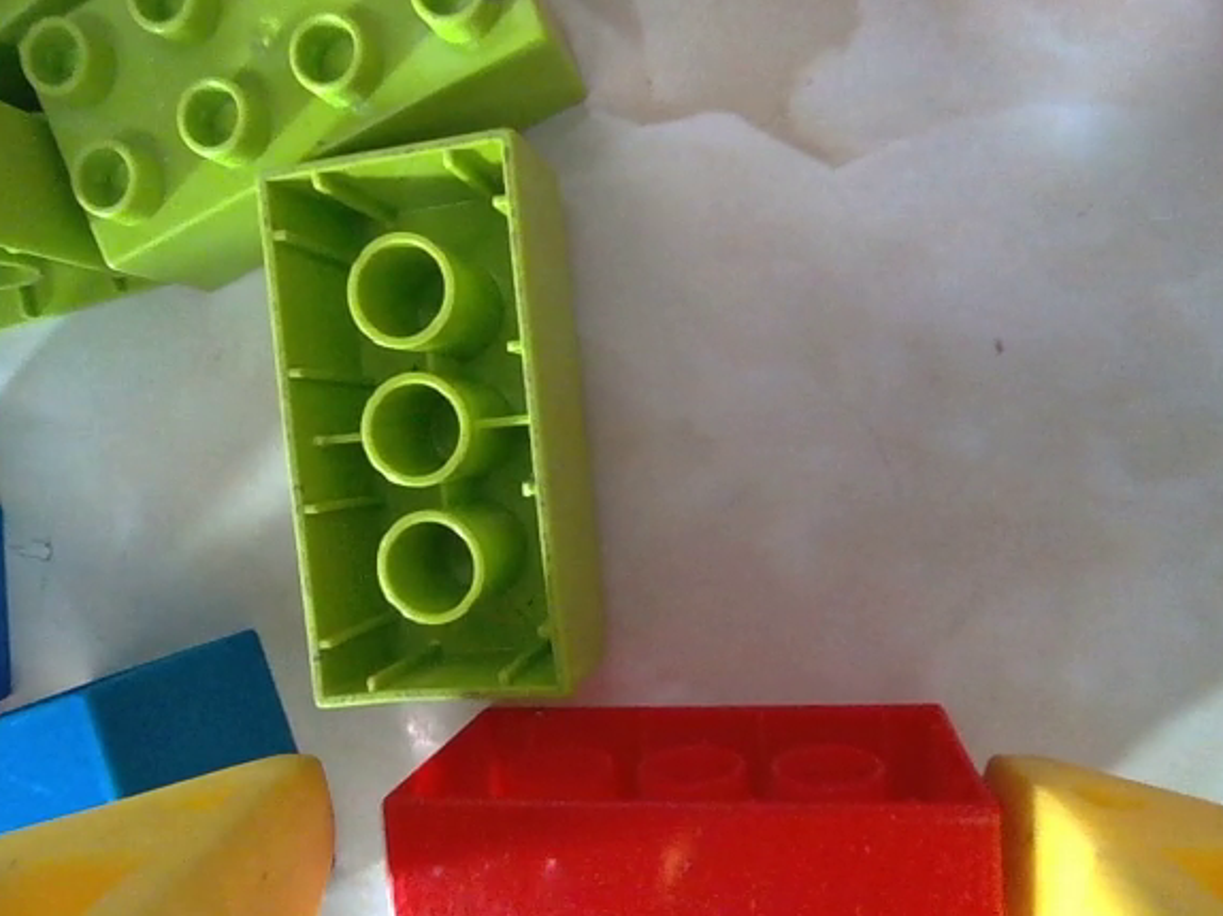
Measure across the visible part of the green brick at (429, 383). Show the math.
True size: about 6.2 cm
Opposite edges: (404, 148), (464, 695)
Size in pixels = sqrt((464 - 404)^2 + (695 - 148)^2) = 550 px
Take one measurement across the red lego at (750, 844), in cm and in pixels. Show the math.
True size: about 6.1 cm
Opposite edges: (388, 844), (998, 844)
Size in pixels = 998 - 388 = 610 px
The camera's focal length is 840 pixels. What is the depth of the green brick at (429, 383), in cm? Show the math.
Depth = focal length * true size / size in pixels = 840 * 6.2 / 550 = 9.5 cm
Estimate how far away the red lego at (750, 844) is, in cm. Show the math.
Depth = focal length * true size / size in pixels = 840 * 6.1 / 610 = 8.4 cm
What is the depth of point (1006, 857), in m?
0.09
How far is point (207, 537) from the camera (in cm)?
12.6
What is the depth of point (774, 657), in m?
0.11
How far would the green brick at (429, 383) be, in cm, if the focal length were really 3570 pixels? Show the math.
Depth = focal length * true size / size in pixels = 3570 * 6.2 / 550 = 40.2 cm
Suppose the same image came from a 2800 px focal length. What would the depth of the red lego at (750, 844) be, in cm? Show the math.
Depth = focal length * true size / size in pixels = 2800 * 6.1 / 610 = 28.0 cm
